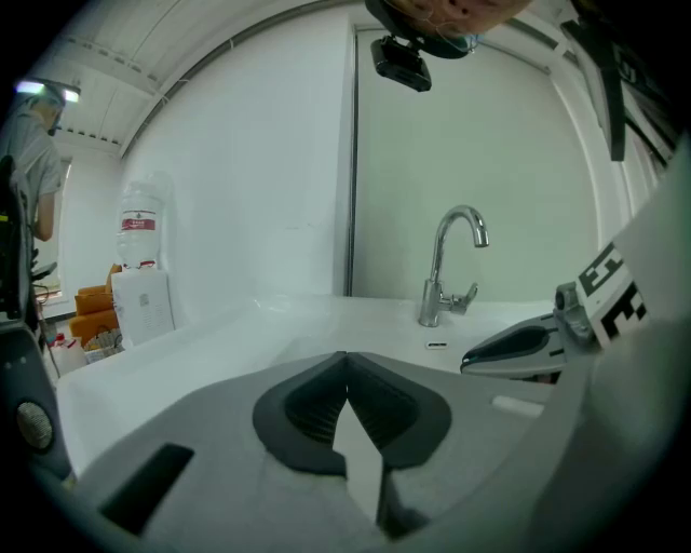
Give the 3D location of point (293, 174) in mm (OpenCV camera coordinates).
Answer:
(-161, -302, 434)

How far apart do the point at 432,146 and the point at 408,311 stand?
0.62 meters

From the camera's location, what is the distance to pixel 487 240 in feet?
0.64

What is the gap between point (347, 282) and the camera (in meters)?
0.58

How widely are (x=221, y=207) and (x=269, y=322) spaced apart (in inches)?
19.32

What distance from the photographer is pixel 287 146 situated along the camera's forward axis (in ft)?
1.41

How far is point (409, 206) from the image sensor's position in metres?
0.53

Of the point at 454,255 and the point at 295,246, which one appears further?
the point at 454,255

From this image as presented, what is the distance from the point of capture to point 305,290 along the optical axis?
45.9 cm

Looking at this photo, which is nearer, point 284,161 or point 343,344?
point 343,344

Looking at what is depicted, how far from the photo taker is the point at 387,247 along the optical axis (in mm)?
554

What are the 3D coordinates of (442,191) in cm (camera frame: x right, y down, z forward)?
(34.3, -29.8, 50.2)

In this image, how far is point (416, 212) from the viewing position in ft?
1.73

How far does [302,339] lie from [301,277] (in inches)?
7.80

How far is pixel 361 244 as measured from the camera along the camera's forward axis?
568 mm

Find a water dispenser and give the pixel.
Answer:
(139, 231)

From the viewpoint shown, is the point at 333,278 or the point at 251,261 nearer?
the point at 333,278

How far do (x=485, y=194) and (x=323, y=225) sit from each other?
2.002 ft
